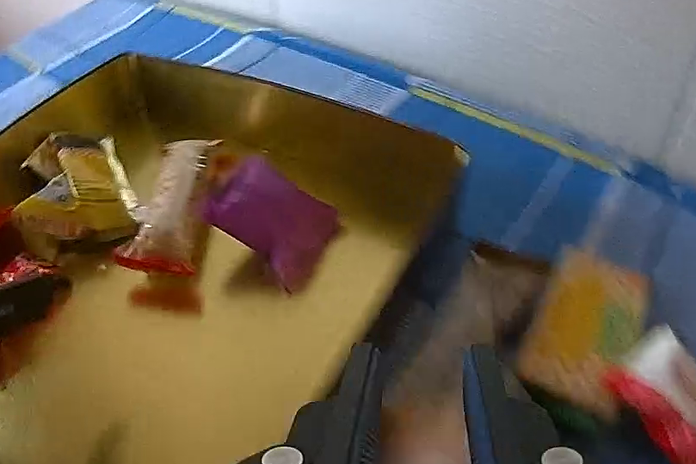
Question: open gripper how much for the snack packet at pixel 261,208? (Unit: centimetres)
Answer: Just about 4.0 centimetres.

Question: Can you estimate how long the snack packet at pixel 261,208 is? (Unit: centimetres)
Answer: Looks like 6.4 centimetres.

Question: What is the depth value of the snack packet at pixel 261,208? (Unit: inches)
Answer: Close to 10.1 inches.

